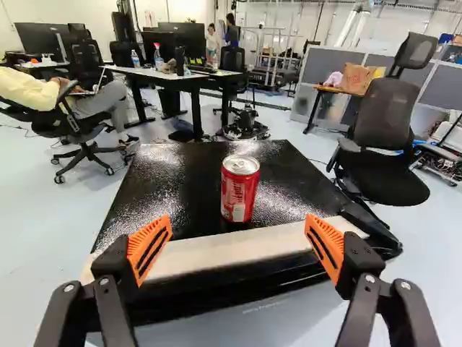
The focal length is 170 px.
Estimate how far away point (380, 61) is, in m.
2.499
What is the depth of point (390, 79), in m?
1.111
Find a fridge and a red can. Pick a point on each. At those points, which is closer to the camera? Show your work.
Fridge: pixel (167, 187), depth ≈ 35.0 cm
Red can: pixel (241, 191), depth ≈ 25.3 cm
Comparison: 25.3 < 35.0
Answer: red can
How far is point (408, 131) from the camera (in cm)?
121.3
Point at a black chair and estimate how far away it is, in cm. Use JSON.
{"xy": [384, 120], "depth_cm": 119.1}
